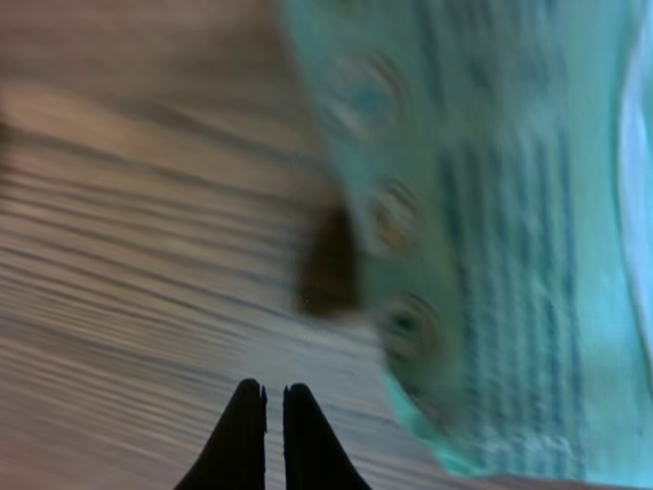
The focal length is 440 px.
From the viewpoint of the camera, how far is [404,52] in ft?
0.282

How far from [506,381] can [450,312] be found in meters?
0.021

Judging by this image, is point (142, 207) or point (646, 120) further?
point (142, 207)

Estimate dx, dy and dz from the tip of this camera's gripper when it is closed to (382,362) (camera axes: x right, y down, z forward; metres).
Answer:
(0.023, -0.005, 0.018)

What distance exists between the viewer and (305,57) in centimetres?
8.9

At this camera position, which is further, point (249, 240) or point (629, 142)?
point (249, 240)

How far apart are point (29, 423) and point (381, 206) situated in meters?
0.150

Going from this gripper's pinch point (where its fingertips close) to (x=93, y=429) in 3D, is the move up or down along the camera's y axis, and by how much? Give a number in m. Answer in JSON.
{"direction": "down", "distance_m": 0.029}

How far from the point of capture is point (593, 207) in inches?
3.57

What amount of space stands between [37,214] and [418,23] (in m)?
0.107

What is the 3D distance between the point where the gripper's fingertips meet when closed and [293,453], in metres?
0.030

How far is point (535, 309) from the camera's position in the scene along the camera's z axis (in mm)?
98

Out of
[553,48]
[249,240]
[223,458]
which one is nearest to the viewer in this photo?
[223,458]

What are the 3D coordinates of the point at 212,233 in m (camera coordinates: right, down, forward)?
(-0.028, -0.003, 0.108)

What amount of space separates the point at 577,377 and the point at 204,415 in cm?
10.0

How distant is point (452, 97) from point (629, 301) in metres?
0.055

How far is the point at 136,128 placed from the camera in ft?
0.331

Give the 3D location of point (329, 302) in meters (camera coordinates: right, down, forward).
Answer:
(0.001, 0.014, 0.110)

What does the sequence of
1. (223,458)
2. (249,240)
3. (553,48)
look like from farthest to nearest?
(249,240)
(553,48)
(223,458)

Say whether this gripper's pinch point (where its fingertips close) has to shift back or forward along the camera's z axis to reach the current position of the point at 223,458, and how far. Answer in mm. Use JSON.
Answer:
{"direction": "back", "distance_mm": 33}

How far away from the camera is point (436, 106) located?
0.088 meters

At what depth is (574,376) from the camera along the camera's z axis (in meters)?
0.101

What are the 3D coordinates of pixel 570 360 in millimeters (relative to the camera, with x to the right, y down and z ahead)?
(52, 25, 100)

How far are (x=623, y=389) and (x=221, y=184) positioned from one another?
0.100m

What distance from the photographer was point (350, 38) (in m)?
0.087

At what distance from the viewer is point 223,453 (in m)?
0.063
